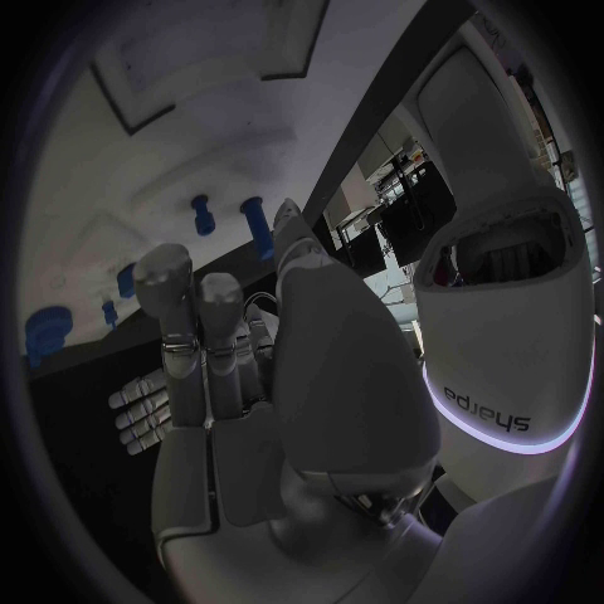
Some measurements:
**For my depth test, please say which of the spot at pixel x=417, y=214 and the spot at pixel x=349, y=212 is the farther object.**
Farther: the spot at pixel x=349, y=212

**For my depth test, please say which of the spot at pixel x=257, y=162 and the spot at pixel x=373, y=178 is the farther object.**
Farther: the spot at pixel x=373, y=178

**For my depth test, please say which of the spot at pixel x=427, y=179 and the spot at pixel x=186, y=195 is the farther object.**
Farther: the spot at pixel x=427, y=179

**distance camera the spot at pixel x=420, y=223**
I'd say 74.0 cm.

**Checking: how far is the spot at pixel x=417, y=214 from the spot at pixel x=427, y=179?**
About 18.5 cm apart.

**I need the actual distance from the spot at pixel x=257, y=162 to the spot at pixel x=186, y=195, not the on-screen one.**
About 5.1 cm.

